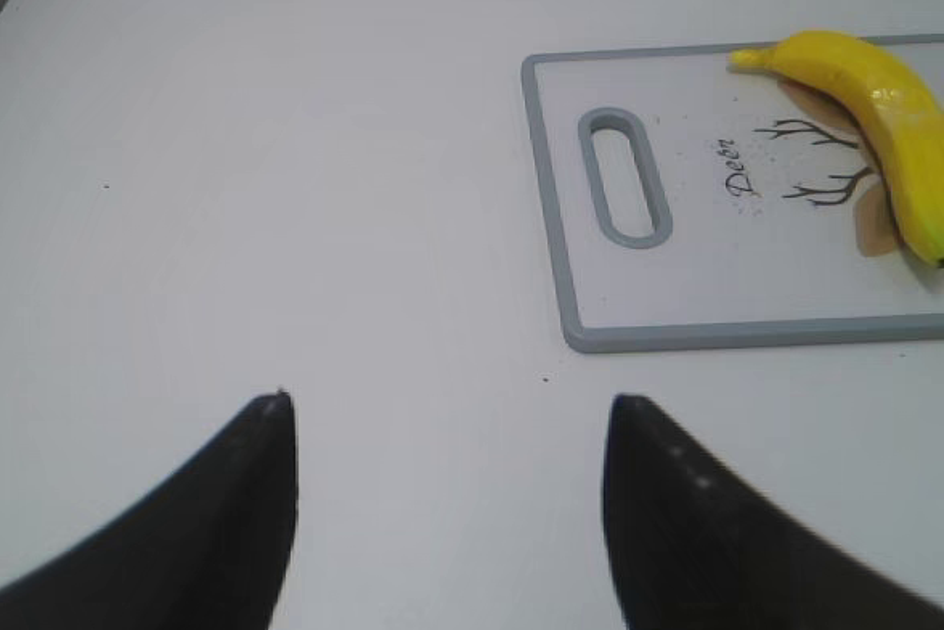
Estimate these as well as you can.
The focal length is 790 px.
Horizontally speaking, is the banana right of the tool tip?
Yes.
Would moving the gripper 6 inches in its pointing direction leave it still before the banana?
Yes.
